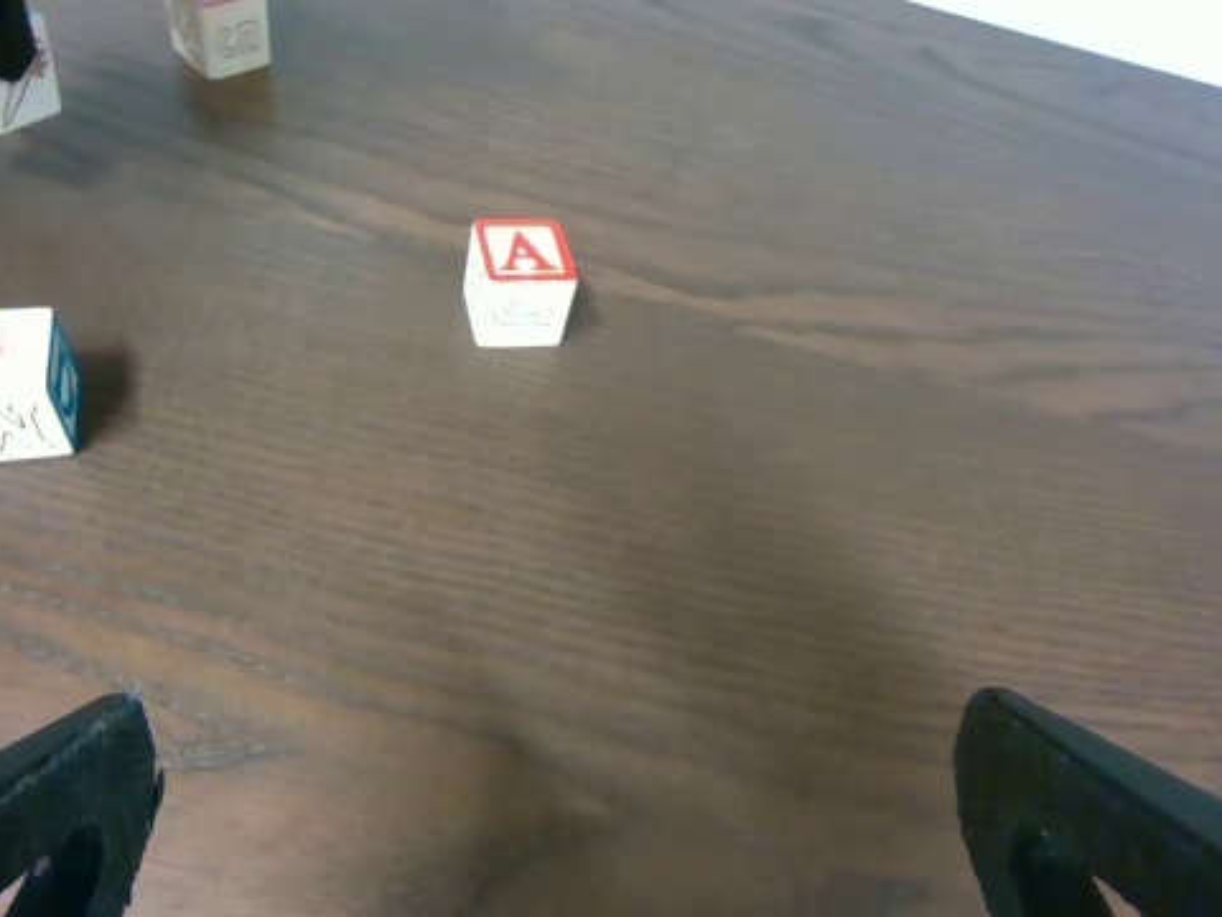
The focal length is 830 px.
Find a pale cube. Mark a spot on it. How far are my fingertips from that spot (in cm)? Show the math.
Where the fingertips would meet: at (540, 758), depth ≈ 9.5 cm
Pale cube: at (225, 36), depth ≈ 32.9 cm
Ahead = object depth - fingertip depth = 32.9 - 9.5 = 23.4 cm
Right of the fingertips ≈ -12.7 cm
Down from the fingertips ≈ -20.3 cm
Distance = √(ahead² + right² + down²) = √(23.4² + (-12.7)² + (-20.3)²) = 33.5 cm
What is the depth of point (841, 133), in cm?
40.4
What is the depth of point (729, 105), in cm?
39.9
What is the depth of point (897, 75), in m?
0.451
